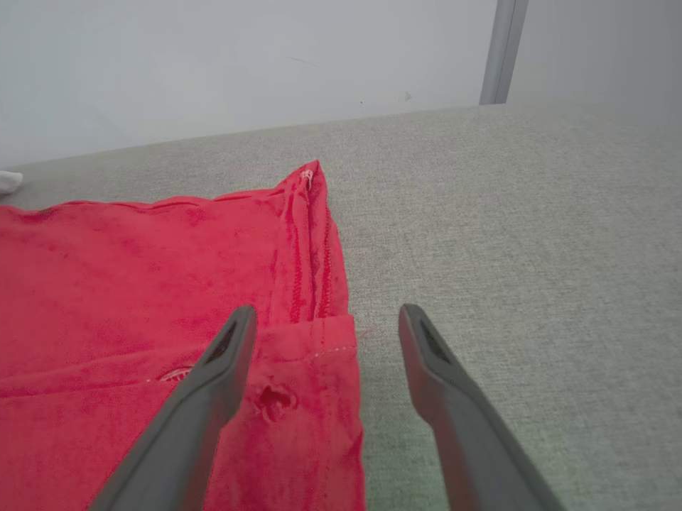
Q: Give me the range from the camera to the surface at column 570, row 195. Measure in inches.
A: Looks like 9.0 inches.
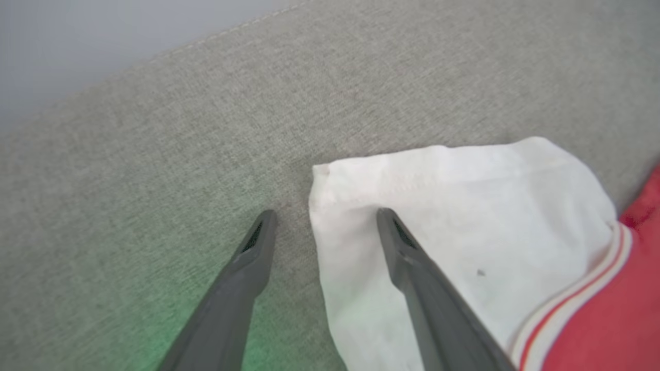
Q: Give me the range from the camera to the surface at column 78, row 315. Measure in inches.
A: Looks like 4.0 inches.
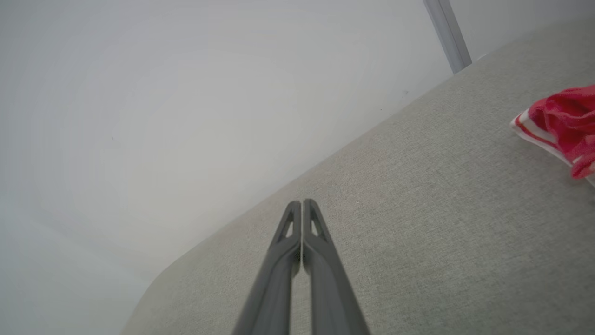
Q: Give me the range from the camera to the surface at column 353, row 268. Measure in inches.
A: Looks like 8.6 inches.
